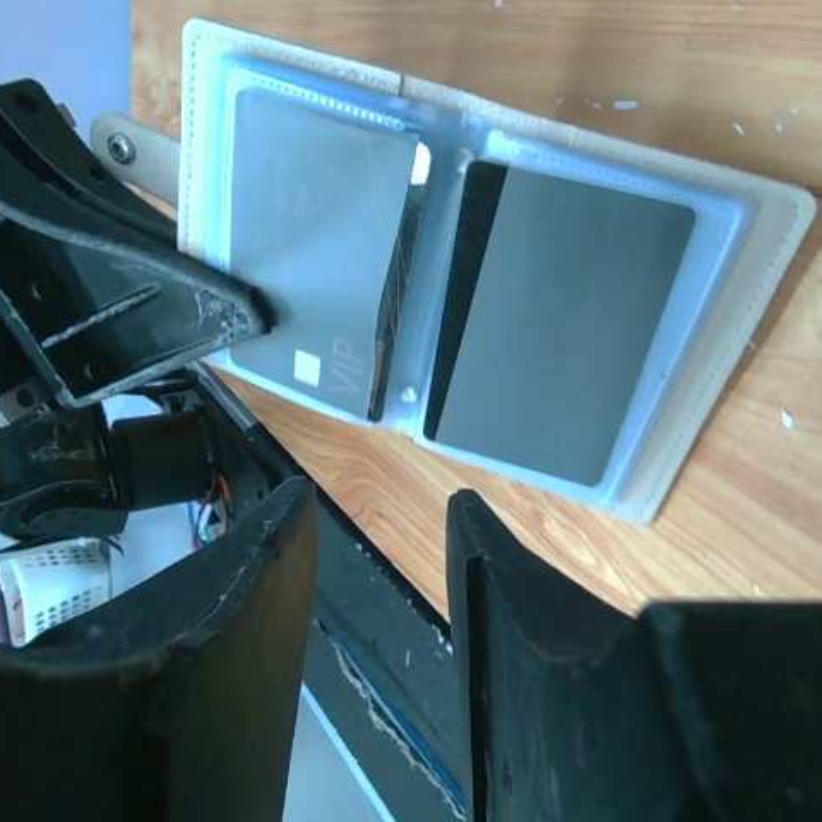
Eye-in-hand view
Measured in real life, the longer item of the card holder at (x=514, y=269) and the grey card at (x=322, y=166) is the card holder.
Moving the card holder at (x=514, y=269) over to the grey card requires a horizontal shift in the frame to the left.
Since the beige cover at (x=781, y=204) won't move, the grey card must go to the right in the image to meet it.
